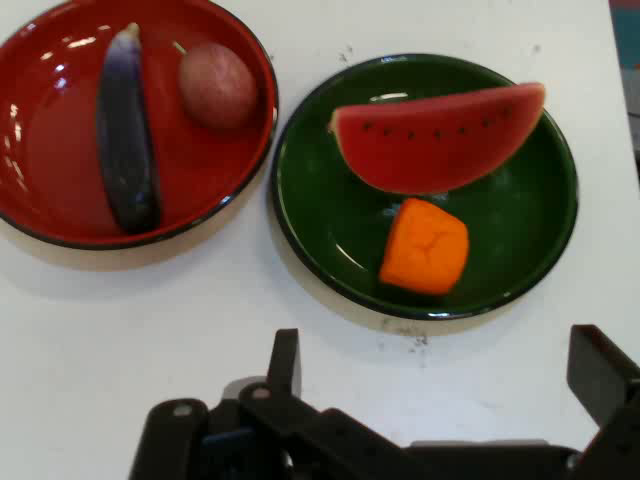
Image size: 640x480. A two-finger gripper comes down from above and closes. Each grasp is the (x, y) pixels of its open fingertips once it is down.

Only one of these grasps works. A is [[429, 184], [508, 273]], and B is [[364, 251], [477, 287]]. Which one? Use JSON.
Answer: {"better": "B", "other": "slips"}

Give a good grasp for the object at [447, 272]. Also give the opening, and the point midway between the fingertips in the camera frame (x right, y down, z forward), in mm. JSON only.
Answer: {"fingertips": [[372, 239], [477, 271]], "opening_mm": 75, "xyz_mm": [72, 11, 422]}

